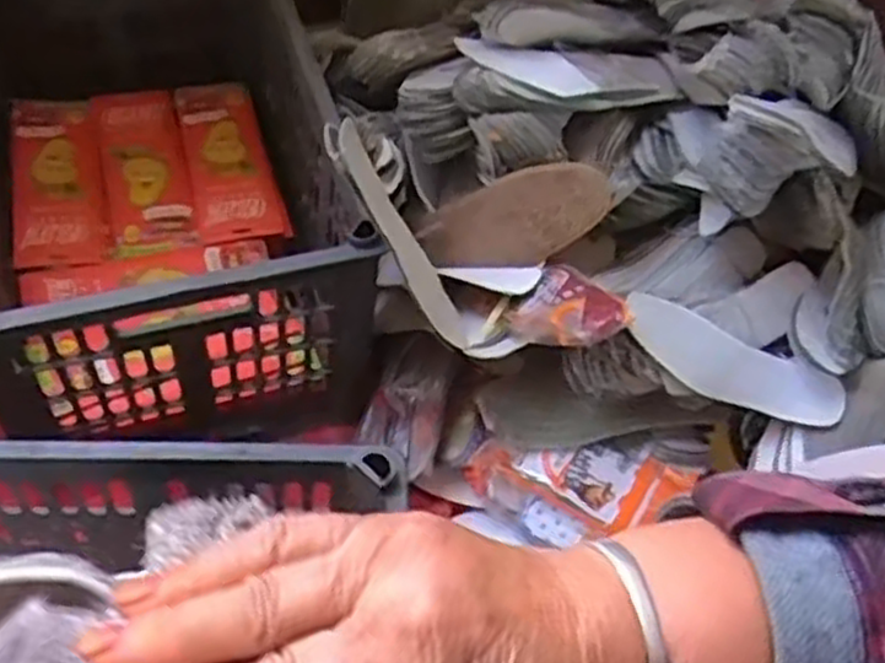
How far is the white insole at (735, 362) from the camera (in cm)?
74.2
